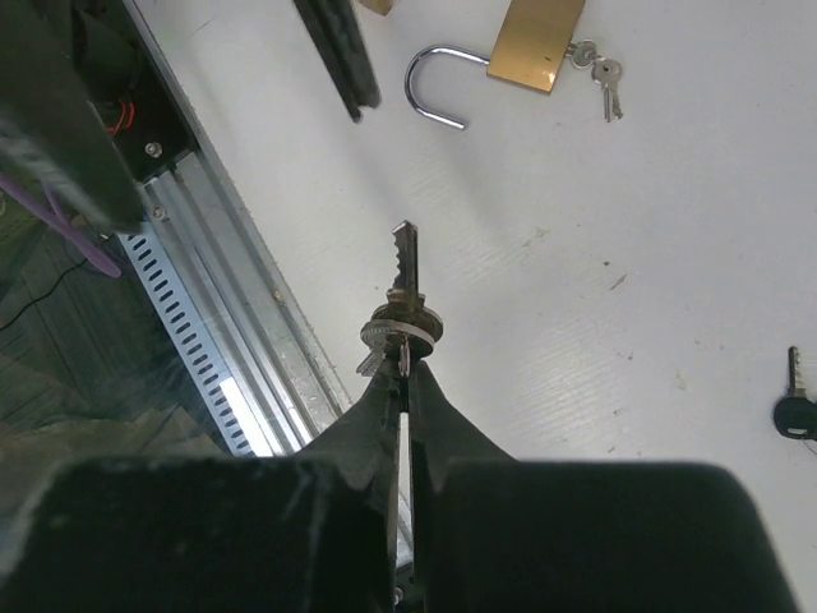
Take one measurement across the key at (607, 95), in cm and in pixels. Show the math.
Real size ≈ 4.4 cm
Edges: (607, 59), (607, 120)
Apparent size = 120 − 59 = 61 px
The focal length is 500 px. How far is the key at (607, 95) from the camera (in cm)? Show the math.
Depth = focal length × real size ÷ apparent size = 500 × 4.4 ÷ 61 = 36.1 cm
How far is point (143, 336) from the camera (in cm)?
141.0
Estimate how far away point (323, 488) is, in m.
0.03
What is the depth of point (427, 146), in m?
0.39
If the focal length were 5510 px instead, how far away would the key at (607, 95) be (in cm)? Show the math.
Depth = focal length × real size ÷ apparent size = 5510 × 4.4 ÷ 61 = 397.4 cm
